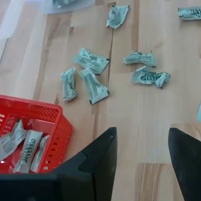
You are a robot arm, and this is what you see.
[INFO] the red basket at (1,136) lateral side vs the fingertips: Left.
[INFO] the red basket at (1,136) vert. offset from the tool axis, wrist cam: 8.8 centimeters down.
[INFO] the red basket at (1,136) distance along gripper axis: 14.9 centimeters.
